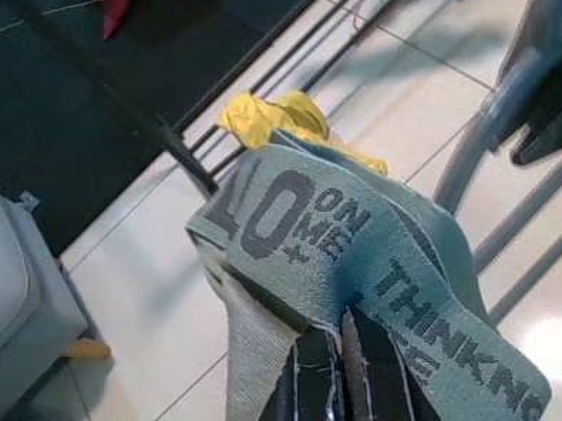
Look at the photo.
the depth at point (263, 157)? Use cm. About 13.5 cm from the camera.
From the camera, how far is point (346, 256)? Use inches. Roughly 4.6 in from the viewpoint.
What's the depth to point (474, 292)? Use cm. About 15.4 cm.
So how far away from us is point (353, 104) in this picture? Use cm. It's about 118.4 cm away.
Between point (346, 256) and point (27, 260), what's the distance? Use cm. Somewhere around 100.4 cm.
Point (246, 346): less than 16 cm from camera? Yes
